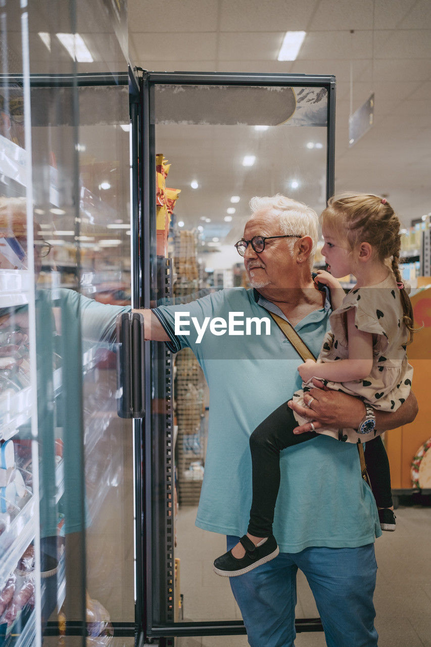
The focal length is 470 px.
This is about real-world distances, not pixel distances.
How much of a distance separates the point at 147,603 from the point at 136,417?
991 millimetres

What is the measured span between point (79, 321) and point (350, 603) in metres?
1.24

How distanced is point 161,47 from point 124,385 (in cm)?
339

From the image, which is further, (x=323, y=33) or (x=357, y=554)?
(x=323, y=33)

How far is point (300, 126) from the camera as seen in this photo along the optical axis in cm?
176

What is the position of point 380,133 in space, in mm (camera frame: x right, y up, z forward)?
(2152, 2479, 6176)

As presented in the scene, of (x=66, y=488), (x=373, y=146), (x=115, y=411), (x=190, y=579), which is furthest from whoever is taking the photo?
(x=373, y=146)

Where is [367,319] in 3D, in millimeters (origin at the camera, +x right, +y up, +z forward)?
(435, 11, 1351)

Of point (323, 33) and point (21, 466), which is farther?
point (323, 33)

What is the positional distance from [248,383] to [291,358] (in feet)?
0.53

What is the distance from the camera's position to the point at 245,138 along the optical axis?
176cm

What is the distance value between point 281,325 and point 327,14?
2.83 meters

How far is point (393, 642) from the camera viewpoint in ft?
6.48

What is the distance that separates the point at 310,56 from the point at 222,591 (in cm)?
402

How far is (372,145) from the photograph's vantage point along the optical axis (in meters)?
6.69

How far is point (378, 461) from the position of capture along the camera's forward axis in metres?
1.62

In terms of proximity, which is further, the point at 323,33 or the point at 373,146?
the point at 373,146

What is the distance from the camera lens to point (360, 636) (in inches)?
57.4

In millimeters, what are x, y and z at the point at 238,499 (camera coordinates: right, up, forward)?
(77, -578, 1557)

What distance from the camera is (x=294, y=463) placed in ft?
4.95

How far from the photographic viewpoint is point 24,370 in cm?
79

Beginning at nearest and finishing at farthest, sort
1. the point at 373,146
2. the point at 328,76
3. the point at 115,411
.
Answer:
the point at 115,411
the point at 328,76
the point at 373,146

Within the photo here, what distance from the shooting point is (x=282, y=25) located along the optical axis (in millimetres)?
3441
